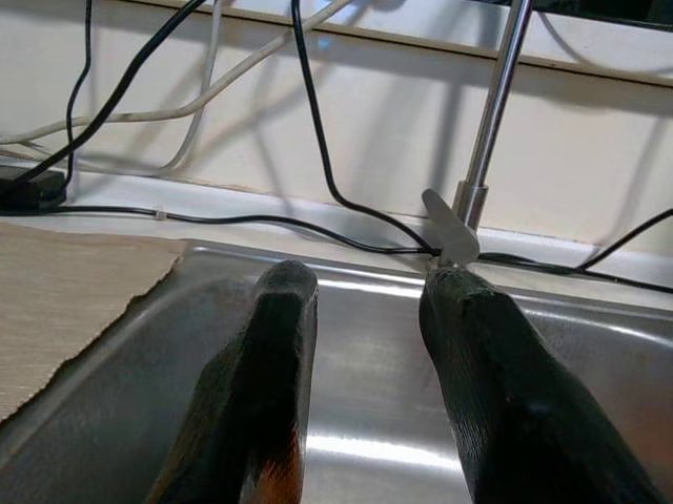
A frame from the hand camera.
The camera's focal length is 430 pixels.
Checking the spot at (348, 382) against the spot at (211, 184), the farther from the camera turns out to be the spot at (211, 184).
The scene depth at the spot at (600, 91) is forty-one centimetres.
The range from the camera to the spot at (248, 267) is thirty-six centimetres.
Going straight from the spot at (348, 382) to the spot at (283, 322) covers thirty-four centimetres.
From where the picture was taken, the spot at (283, 322) is about seven centimetres away.
Seen from the camera, the spot at (244, 132) lies further off than the spot at (179, 315) by about fourteen centimetres.
